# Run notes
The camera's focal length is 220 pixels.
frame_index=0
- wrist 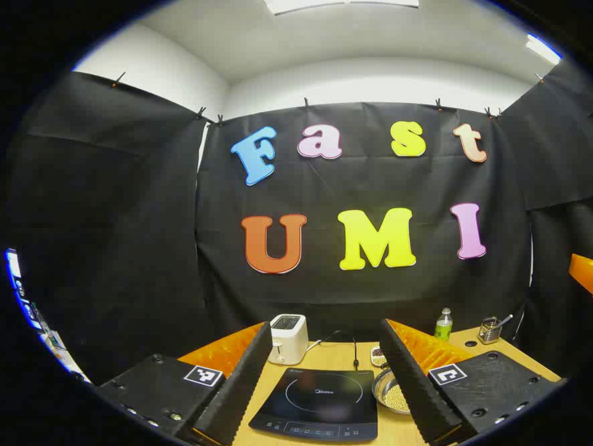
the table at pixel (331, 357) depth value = 61.1 cm
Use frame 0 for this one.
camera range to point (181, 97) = 118.9 cm
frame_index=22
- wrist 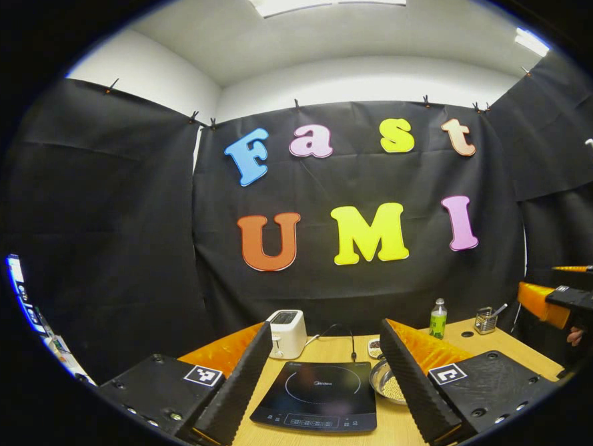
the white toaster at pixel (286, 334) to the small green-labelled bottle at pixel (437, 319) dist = 49.8 cm
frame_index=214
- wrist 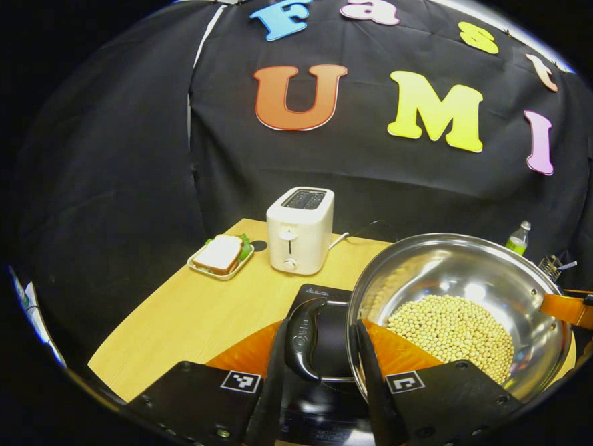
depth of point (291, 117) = 59.5 cm
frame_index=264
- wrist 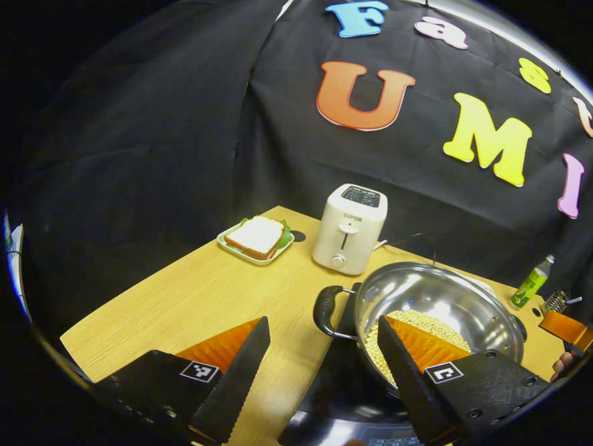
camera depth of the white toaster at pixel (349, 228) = 36.3 cm
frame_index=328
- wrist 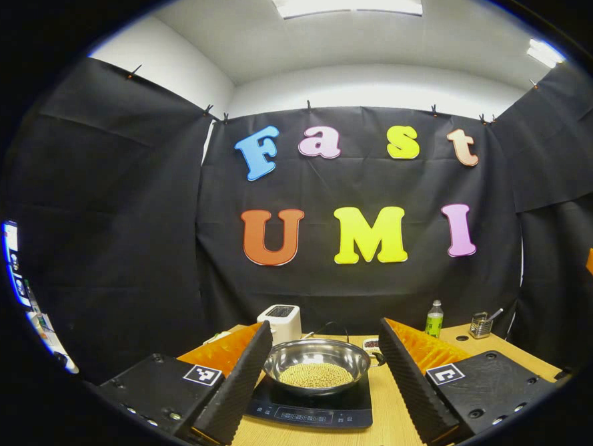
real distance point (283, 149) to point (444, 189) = 85.4 cm
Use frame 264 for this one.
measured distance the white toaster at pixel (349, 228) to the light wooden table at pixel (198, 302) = 28.4 cm
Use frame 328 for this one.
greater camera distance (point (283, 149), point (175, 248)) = Point (283, 149)
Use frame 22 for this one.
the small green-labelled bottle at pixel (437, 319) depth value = 51.4 cm
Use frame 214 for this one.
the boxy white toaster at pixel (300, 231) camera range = 39.9 cm
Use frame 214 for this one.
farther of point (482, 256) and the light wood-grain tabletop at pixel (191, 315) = The light wood-grain tabletop at pixel (191, 315)
